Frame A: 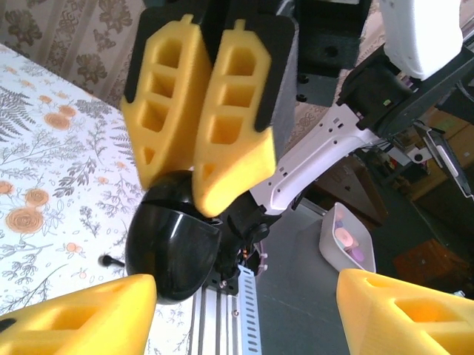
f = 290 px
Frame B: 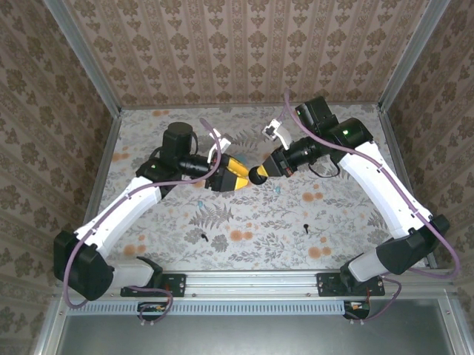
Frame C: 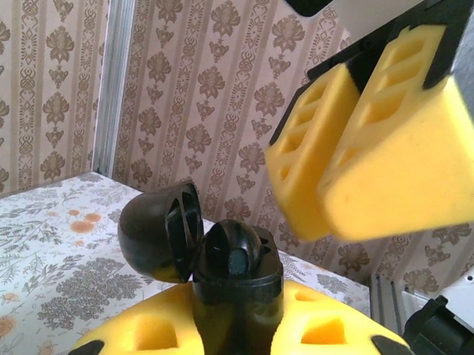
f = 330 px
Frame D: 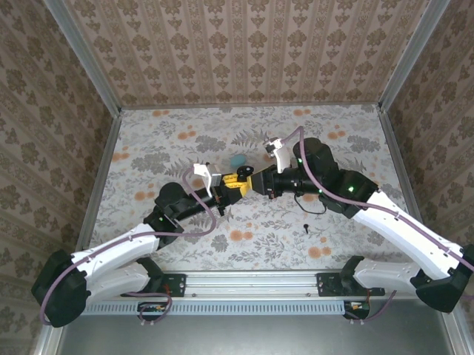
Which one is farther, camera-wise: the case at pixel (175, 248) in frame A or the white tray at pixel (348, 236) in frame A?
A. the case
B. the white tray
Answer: B
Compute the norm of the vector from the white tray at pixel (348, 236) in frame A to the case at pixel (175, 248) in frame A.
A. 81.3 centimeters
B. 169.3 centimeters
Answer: A
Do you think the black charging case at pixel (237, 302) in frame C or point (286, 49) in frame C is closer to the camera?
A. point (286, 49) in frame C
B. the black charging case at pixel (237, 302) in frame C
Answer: B
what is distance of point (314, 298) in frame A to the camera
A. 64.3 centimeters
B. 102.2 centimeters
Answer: A
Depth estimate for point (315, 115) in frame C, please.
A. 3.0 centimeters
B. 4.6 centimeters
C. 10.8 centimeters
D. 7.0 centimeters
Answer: C
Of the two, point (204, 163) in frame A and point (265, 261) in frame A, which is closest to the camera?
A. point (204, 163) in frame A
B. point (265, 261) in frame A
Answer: A
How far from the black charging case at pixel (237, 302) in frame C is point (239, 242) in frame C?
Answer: 1.2 centimeters
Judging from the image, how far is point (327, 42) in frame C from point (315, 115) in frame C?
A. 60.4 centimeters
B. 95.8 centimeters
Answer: A
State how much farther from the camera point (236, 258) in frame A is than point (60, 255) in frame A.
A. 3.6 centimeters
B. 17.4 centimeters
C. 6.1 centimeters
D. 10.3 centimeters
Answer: B
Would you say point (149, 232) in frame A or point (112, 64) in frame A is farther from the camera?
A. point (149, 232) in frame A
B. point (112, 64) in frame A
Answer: B
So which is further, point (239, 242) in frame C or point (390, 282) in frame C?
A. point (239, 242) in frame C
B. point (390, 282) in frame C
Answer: B
